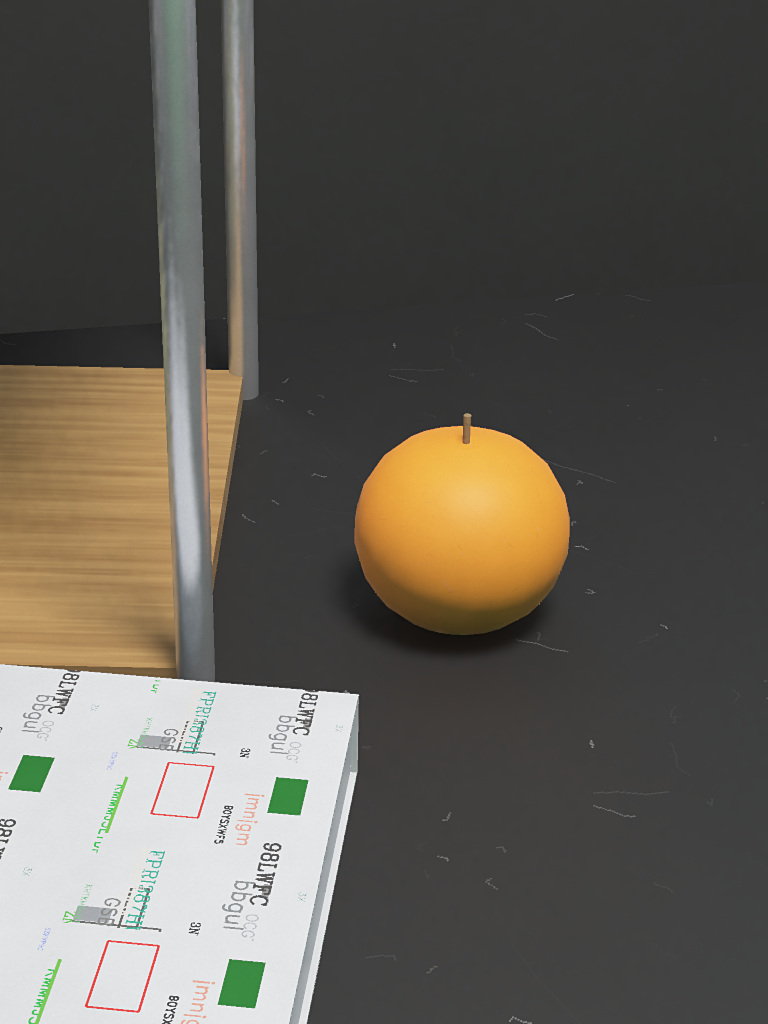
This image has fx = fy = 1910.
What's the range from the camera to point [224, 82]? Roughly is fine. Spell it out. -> Seven hundred thirty-eight millimetres.
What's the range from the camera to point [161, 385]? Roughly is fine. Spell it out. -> Seven hundred ninety-one millimetres.
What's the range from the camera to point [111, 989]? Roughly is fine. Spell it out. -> Four hundred sixty-eight millimetres.
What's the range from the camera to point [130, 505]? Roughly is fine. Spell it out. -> Seven hundred seven millimetres.
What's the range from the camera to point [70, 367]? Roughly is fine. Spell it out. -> Eight hundred four millimetres.
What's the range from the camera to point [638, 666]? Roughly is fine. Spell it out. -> Six hundred forty-three millimetres.
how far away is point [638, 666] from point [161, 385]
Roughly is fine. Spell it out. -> Two hundred fifty-four millimetres.
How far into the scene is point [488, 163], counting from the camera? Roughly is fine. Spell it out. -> One thousand one hundred twenty-four millimetres.
